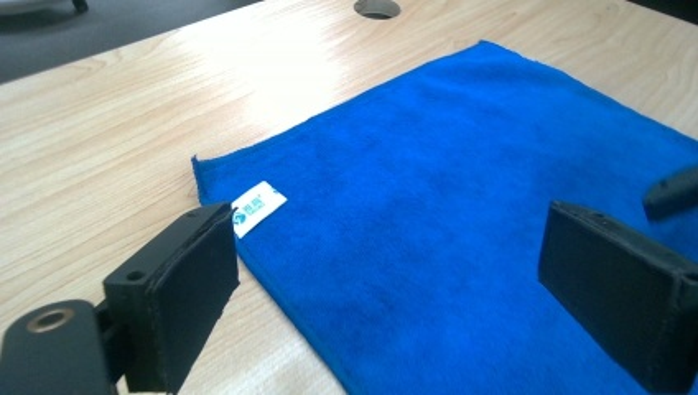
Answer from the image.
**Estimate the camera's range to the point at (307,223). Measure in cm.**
Somewhere near 20.4 cm.

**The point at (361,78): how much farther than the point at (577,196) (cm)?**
Around 6.8 cm, I think.

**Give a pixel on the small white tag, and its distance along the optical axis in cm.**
(259,206), 21.0 cm

